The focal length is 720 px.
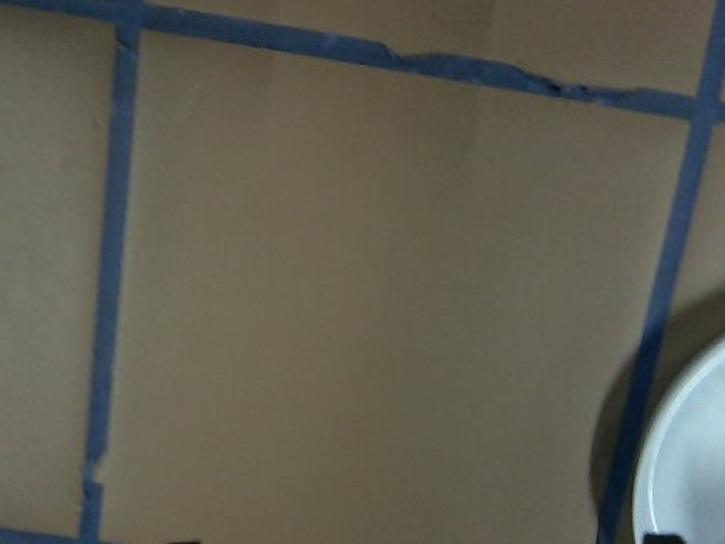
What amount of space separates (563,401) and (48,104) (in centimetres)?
26.1

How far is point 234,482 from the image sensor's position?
33.5 centimetres

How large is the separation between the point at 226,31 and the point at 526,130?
0.132 meters

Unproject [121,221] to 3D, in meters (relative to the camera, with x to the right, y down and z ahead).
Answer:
(-0.105, -0.022, 0.312)

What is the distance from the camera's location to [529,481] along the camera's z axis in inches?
13.24

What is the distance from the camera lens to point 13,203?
31.1 centimetres

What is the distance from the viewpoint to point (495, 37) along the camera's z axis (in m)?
0.299

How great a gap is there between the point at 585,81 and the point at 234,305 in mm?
179

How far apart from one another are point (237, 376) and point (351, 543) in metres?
0.099

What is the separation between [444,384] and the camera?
327 millimetres

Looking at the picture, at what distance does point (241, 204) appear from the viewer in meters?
0.311

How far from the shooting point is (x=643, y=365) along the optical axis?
326mm

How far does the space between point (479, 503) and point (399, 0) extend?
22.9 cm

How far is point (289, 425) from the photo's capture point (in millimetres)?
330

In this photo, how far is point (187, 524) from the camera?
0.339 metres

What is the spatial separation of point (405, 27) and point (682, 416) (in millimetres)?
212

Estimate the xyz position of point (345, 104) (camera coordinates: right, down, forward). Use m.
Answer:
(-0.007, -0.071, 0.304)

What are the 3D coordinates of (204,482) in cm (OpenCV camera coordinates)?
(-7.4, 10.0, 33.5)
